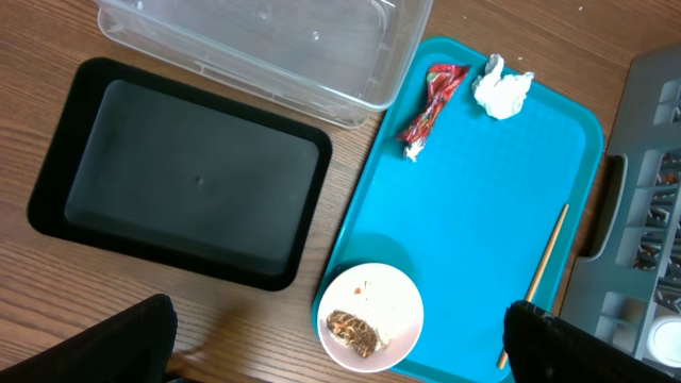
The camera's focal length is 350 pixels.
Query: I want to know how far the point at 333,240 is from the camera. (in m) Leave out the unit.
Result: 0.420
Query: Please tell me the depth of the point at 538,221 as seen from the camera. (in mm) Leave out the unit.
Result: 471
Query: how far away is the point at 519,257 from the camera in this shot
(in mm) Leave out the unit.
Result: 465
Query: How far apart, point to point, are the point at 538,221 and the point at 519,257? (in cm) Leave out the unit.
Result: 5.7
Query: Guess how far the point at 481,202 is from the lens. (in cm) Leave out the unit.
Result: 45.6
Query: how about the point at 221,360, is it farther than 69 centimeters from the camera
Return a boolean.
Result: false
